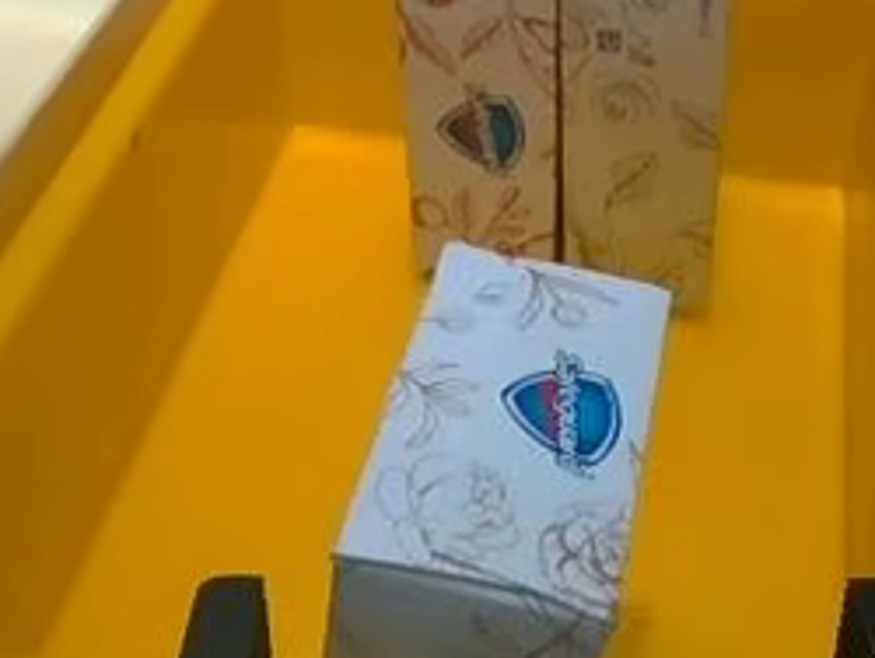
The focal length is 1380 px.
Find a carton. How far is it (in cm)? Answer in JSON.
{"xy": [484, 540], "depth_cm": 16.9}
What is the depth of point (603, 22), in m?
0.284
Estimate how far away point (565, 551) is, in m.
0.169
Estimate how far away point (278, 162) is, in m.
0.381
